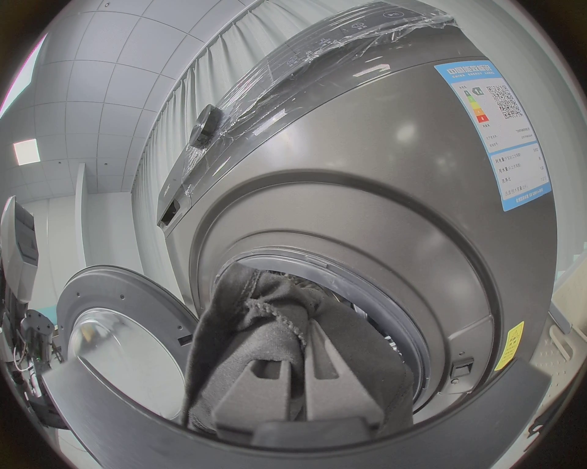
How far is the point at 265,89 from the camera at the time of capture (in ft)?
0.368

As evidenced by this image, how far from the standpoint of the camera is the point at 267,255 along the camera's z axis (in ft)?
0.514

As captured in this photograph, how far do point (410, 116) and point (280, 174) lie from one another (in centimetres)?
10.5

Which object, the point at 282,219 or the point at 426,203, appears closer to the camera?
the point at 426,203

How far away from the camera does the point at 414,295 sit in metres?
0.097

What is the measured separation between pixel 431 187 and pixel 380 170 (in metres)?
0.034

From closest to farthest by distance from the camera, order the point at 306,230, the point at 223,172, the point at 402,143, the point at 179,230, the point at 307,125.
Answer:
the point at 402,143
the point at 307,125
the point at 306,230
the point at 223,172
the point at 179,230

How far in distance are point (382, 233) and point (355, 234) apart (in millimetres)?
20

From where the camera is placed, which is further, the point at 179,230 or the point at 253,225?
the point at 179,230

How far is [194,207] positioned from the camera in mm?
208

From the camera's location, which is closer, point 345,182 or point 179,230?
point 345,182

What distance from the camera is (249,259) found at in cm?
16.9

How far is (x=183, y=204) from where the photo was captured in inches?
8.92

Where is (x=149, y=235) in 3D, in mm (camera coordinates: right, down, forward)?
(-2382, 21, 2057)

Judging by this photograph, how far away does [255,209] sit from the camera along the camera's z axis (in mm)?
159

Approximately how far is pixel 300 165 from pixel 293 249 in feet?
0.236

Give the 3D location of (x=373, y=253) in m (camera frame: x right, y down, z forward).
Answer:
(0.059, 0.014, 0.110)

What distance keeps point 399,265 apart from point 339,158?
0.286 ft

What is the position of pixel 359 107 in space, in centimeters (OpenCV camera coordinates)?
(4.4, -8.7, 8.6)

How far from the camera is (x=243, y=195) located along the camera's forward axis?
16.1cm

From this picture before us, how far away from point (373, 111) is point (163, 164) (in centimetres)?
228.9

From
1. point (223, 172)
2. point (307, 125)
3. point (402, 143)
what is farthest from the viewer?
point (223, 172)

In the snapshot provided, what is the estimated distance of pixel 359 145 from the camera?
0.094 m
